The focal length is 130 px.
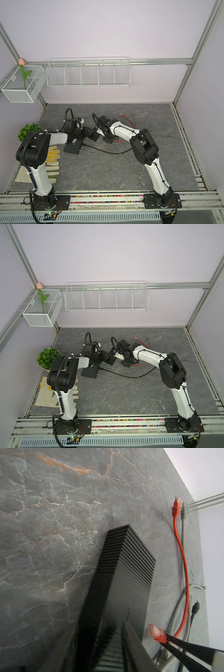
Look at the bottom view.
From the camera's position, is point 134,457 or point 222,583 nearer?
point 134,457

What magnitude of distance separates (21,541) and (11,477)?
0.039 m

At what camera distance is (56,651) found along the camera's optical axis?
0.063 m

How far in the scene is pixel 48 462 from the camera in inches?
3.71

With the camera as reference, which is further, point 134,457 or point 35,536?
point 134,457

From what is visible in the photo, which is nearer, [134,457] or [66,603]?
[66,603]

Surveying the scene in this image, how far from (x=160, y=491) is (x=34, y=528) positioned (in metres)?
0.274

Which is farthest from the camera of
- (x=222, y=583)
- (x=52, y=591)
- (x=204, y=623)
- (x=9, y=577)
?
(x=222, y=583)

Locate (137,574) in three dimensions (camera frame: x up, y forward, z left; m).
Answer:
(-0.013, 0.132, -0.025)

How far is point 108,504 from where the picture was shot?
0.484 ft

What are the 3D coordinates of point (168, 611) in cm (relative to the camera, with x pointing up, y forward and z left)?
(-9.4, 26.3, -10.8)

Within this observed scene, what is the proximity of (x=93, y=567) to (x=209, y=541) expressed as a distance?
691mm

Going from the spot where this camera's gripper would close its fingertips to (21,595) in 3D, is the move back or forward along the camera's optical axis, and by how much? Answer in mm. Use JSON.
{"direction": "back", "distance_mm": 19}

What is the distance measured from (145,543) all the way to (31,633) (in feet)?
0.598

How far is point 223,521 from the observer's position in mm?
624

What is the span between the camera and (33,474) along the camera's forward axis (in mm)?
85

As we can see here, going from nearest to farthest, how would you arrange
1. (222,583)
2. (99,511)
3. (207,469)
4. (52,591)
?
(52,591), (99,511), (207,469), (222,583)

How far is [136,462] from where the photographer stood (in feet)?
0.676

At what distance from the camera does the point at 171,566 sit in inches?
11.57

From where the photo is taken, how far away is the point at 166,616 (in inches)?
9.95

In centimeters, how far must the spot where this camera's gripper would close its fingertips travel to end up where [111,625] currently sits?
1.3

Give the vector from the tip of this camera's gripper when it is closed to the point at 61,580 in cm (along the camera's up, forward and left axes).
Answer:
(3.4, 0.3, 2.8)

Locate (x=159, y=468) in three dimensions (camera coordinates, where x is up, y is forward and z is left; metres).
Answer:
(0.186, 0.286, -0.101)

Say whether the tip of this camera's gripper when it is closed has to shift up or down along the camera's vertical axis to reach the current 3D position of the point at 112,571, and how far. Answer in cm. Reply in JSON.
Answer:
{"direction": "up", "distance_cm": 4.1}

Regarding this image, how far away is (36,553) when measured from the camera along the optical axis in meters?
0.084

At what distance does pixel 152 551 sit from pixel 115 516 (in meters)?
0.104

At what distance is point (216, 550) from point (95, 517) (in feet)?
2.240
